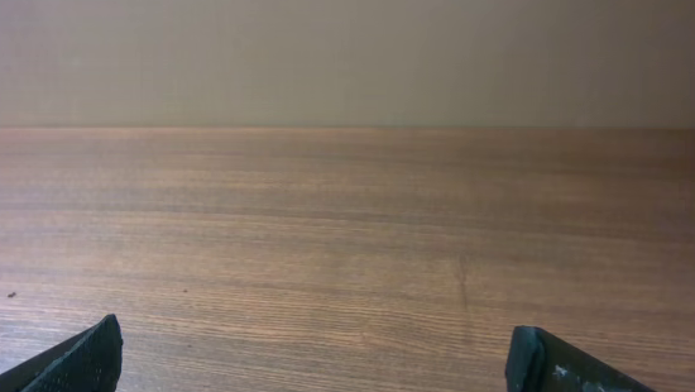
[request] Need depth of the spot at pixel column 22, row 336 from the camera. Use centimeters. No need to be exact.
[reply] 29cm
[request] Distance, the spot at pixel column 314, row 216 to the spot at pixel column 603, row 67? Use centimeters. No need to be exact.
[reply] 43cm
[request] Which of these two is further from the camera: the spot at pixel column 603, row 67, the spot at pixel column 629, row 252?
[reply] The spot at pixel column 603, row 67
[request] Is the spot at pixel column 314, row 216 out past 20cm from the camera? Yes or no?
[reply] Yes
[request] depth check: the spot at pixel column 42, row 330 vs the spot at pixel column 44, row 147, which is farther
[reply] The spot at pixel column 44, row 147
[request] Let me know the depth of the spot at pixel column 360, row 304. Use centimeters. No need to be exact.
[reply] 32cm
